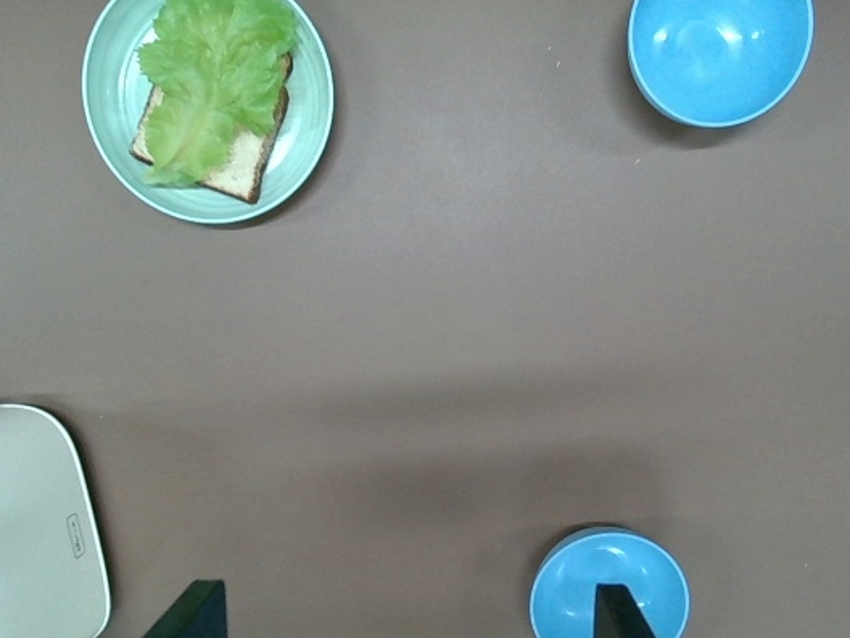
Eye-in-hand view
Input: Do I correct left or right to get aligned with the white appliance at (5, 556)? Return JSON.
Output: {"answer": "left"}
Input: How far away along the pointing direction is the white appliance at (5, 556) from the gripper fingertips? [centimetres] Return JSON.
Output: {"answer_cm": 27.3}
